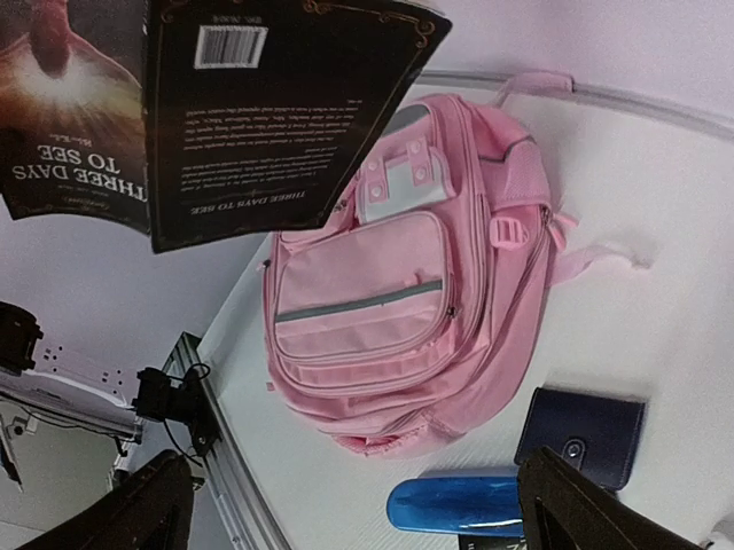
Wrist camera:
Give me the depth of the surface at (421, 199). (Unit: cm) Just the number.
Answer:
41.0
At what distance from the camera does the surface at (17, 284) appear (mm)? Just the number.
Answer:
577
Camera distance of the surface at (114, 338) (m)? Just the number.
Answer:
0.744
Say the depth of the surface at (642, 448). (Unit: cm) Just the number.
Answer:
25.4
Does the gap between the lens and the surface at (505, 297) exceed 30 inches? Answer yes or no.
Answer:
No
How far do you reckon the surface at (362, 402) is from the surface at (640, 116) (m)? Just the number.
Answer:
0.462
